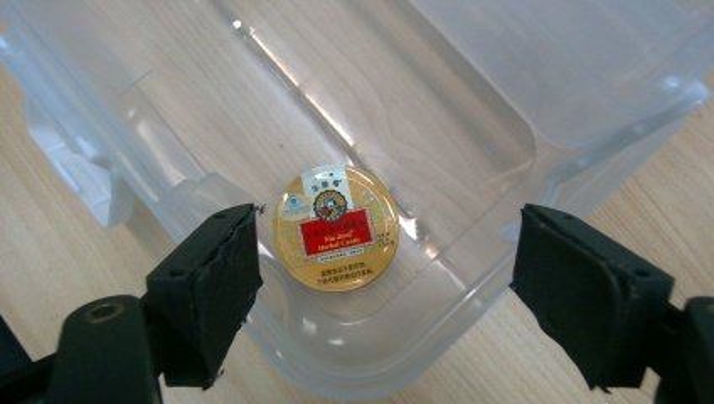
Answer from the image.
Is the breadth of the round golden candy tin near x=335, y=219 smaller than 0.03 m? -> Nope
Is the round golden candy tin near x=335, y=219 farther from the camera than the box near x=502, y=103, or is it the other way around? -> The box is deeper.
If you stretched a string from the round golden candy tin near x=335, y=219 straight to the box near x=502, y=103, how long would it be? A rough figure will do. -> The distance is about 13 cm.
